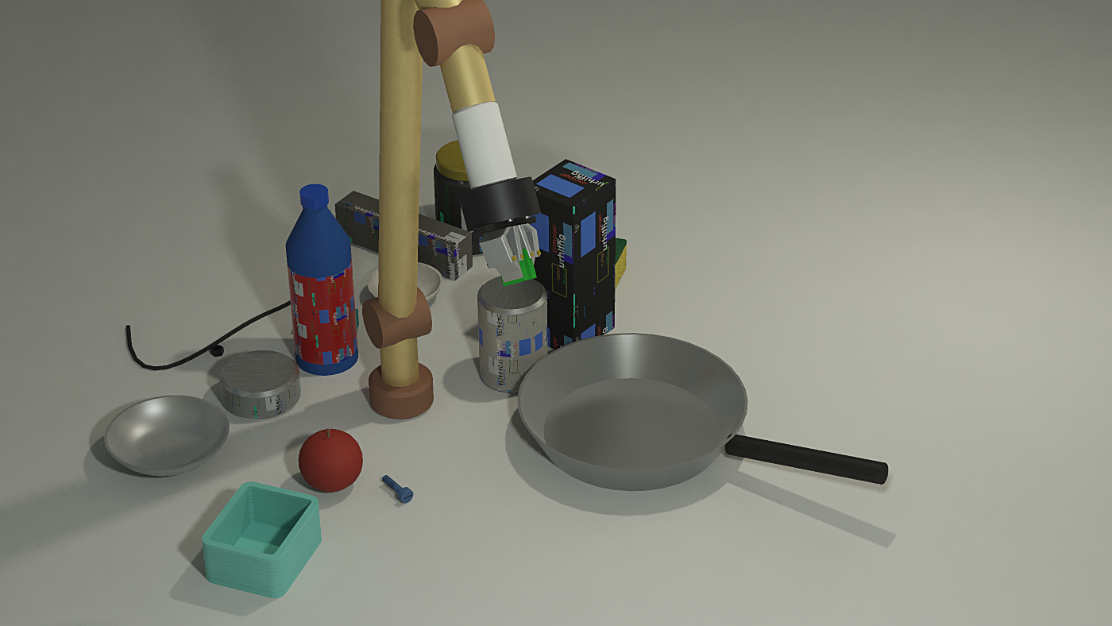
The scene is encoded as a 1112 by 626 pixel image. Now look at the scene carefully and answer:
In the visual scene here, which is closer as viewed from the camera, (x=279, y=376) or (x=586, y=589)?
(x=586, y=589)

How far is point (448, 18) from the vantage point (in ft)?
6.586

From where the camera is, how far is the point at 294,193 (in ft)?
9.127

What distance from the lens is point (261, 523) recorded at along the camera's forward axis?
7.407 ft

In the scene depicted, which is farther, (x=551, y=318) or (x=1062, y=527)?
(x=551, y=318)

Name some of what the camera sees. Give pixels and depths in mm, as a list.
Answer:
- can (260, 384): 2397 mm
- box (433, 240): 2606 mm

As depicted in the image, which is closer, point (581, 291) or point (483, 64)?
point (483, 64)

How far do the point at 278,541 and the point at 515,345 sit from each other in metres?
0.342

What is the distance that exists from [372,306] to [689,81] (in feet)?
2.697

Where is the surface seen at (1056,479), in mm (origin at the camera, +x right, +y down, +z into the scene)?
(512, 170, 2311)

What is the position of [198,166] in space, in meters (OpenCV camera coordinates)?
(-0.449, -0.184, 2.837)

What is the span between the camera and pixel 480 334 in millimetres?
2420

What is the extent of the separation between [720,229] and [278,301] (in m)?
0.536

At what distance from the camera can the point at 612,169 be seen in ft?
9.262

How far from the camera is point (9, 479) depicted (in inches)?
91.48

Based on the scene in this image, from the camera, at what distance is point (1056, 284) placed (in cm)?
260.4

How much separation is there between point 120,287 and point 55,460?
32.2 centimetres

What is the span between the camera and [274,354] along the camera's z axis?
8.009ft
